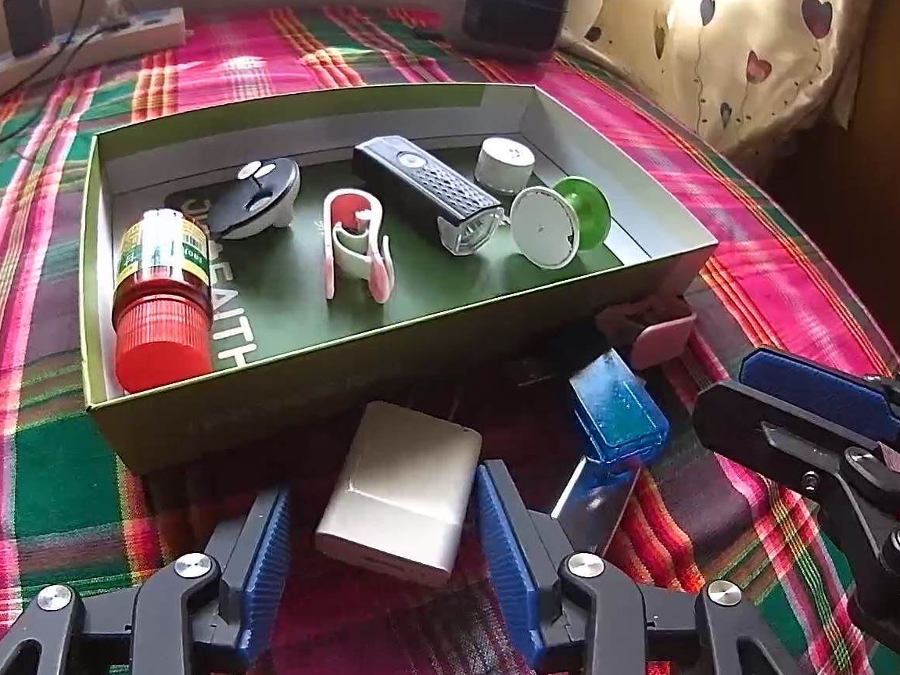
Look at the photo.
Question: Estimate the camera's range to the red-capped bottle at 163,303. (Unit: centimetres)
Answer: 11.8

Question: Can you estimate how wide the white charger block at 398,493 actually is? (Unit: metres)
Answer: 0.031

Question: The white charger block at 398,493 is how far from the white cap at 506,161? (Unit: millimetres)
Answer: 165

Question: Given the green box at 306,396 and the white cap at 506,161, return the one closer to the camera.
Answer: green box

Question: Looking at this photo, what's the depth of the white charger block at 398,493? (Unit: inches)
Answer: 4.3

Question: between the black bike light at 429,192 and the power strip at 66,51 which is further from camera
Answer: power strip

